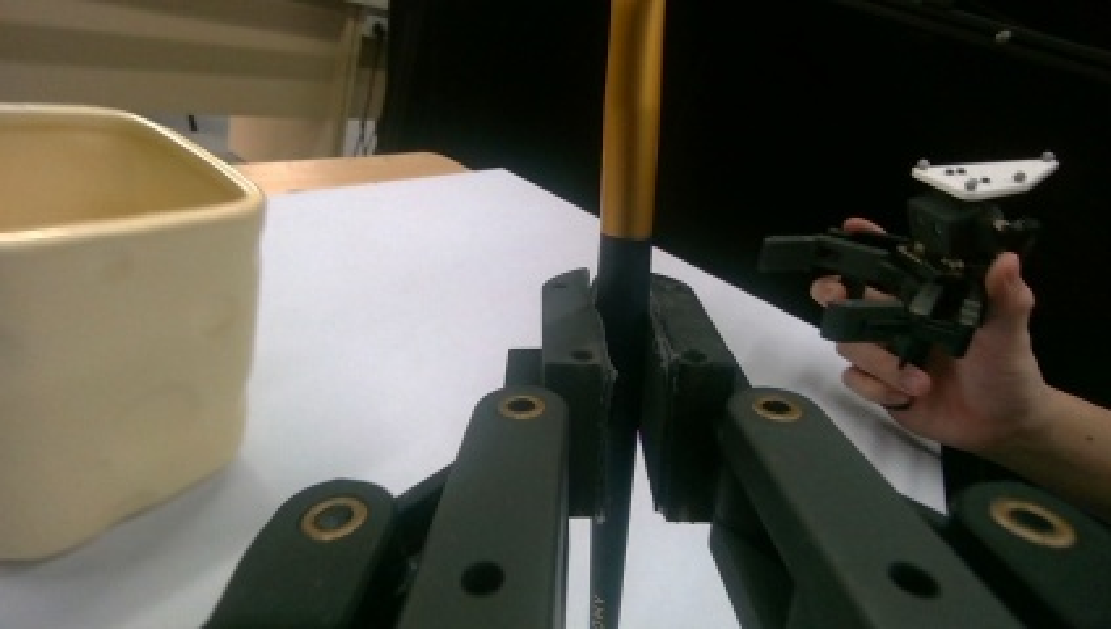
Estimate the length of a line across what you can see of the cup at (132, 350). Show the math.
Real size ≈ 13.2 cm
Edge pixels: (132, 116), (132, 512)
Apparent size = 512 - 116 = 396 px
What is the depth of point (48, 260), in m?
0.127
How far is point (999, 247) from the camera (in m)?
0.309
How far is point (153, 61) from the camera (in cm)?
137.3
